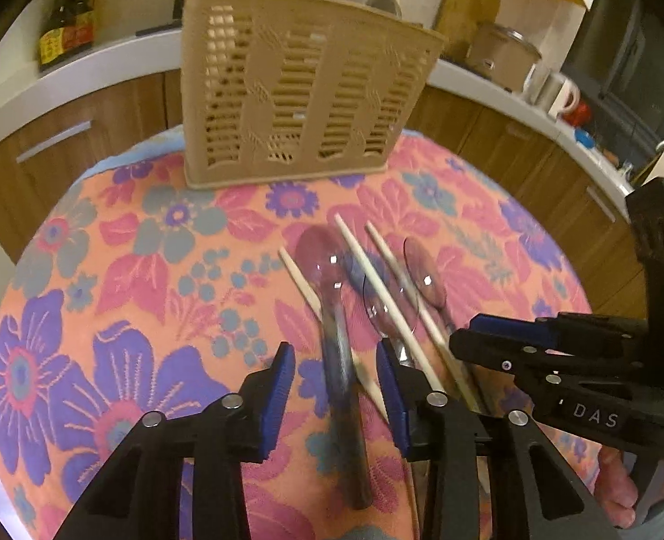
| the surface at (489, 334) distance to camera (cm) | 12.6 |
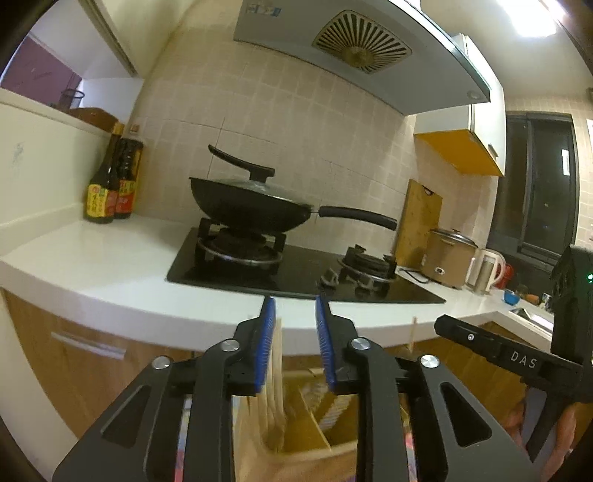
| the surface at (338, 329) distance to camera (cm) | 9.3 |
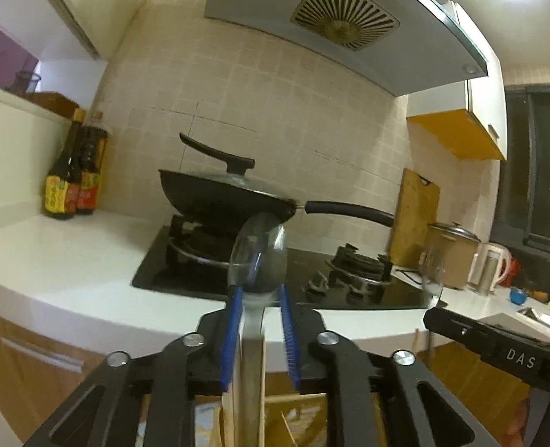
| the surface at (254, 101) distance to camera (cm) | 78.3 |
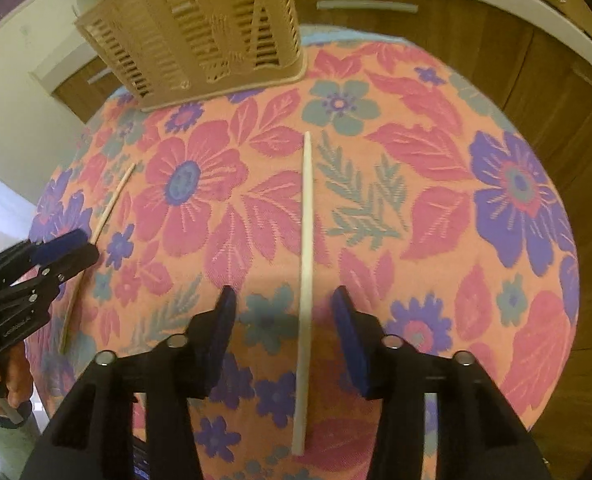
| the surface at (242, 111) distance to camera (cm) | 18.6 |
